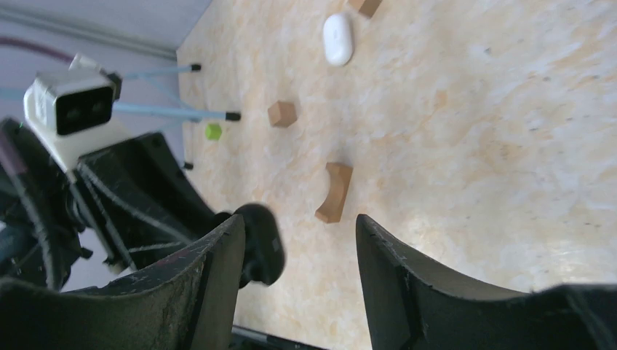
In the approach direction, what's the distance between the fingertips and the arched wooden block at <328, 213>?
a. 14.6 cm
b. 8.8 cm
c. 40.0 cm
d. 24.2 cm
a

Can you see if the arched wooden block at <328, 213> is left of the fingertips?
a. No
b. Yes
a

